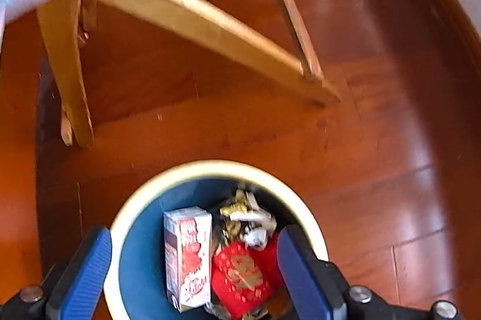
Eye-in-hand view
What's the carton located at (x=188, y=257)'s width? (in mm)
Around 63 mm, I'd say.

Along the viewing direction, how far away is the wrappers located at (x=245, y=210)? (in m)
Somewhere near 0.381 m.

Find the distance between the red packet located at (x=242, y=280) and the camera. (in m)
0.390 m.

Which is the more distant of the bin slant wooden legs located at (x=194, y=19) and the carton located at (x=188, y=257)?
Probably the carton.

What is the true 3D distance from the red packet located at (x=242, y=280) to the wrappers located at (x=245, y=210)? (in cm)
I'd say 9.9 cm.

